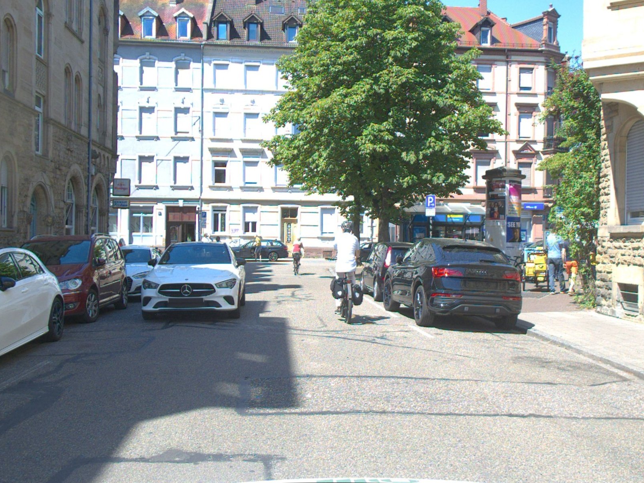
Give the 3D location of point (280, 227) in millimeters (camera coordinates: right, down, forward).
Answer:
(-3199, -1019, 50498)

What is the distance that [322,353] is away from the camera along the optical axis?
8620 millimetres

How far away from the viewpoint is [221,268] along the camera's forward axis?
12513 millimetres

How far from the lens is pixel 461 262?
38.0 feet

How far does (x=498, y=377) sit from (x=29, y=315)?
6096mm

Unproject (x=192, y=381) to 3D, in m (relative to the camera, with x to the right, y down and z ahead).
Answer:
(-1.37, 1.41, 6.92)

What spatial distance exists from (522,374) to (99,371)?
4.99 meters

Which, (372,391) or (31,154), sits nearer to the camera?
(372,391)

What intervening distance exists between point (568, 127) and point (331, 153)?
899cm

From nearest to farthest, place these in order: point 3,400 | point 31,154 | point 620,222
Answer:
point 3,400 → point 620,222 → point 31,154

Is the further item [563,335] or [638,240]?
[638,240]

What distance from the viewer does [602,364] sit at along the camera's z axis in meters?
8.80

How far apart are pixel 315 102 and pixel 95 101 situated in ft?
34.7

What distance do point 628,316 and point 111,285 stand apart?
10385 millimetres

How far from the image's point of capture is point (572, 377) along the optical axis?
780 centimetres

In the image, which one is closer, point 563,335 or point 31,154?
point 563,335

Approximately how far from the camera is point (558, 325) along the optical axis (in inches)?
474

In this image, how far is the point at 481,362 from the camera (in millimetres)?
8398

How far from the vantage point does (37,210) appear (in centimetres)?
2287

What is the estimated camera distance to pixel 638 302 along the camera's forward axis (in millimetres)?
12697

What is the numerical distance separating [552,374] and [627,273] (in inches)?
242

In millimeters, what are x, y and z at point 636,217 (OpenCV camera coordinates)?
(6436, -472, 13182)

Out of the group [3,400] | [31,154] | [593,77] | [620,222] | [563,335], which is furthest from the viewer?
[31,154]
